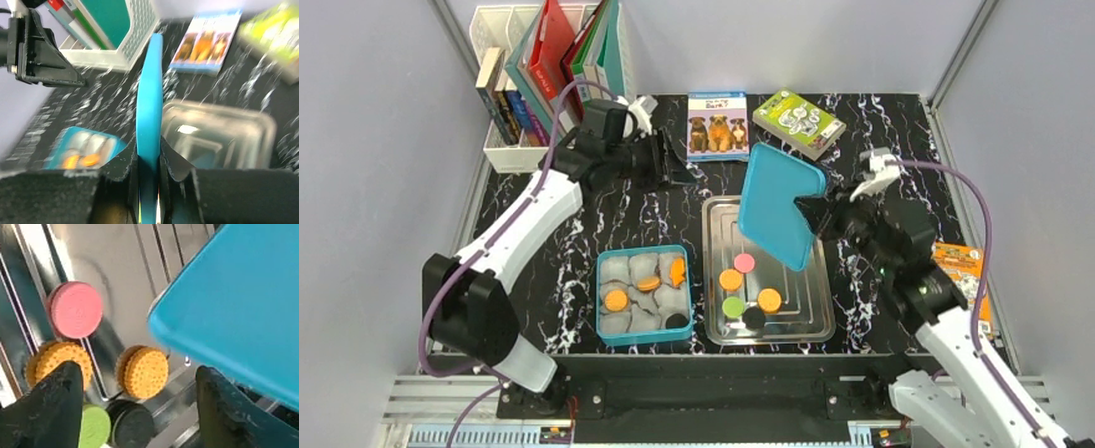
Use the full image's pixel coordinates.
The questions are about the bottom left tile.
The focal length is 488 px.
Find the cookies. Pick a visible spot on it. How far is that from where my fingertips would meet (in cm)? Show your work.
Where the fingertips would meet: pixel (141, 370), depth ≈ 14.9 cm
Cookies: pixel (77, 309), depth ≈ 38.3 cm
Forward = object depth − fingertip depth = 38.3 − 14.9 = 23.4 cm
Right of the fingertips ≈ -5.3 cm
Down from the fingertips ≈ -1.8 cm
Distance = √(forward² + right² + down²) = √(23.4² + (-5.3)² + (-1.8)²) = 24.1 cm
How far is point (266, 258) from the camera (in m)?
0.207
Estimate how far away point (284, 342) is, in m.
0.253
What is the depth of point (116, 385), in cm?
43.0
